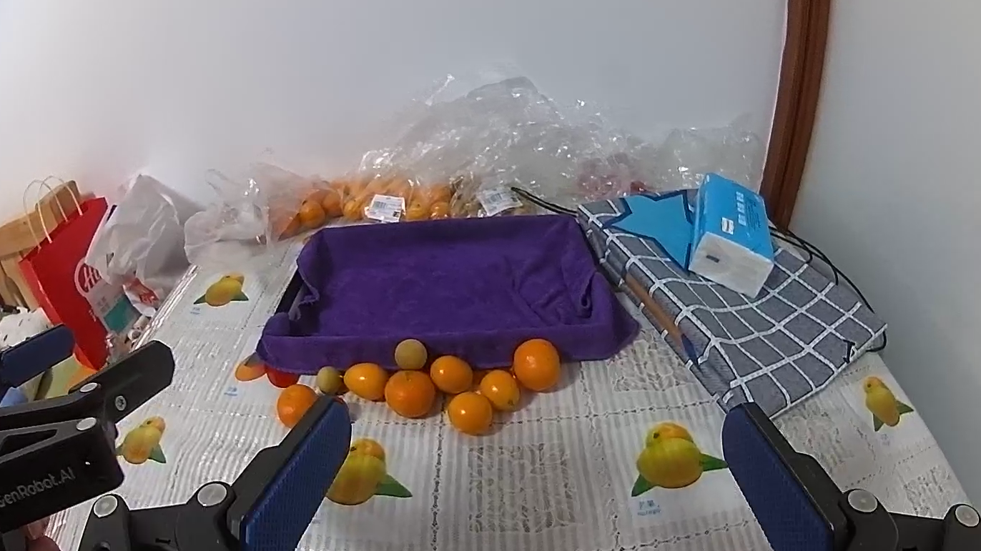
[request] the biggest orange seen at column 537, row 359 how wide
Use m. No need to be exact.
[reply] That'd be about 0.04 metres.
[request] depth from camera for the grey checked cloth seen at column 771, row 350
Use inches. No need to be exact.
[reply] Depth: 15 inches.
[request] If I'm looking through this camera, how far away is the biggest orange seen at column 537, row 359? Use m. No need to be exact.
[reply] It's roughly 0.36 metres from the lens.
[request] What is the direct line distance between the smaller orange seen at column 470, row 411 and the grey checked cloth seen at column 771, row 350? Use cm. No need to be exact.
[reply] Close to 28 centimetres.
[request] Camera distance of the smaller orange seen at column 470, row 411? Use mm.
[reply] 325 millimetres or so.
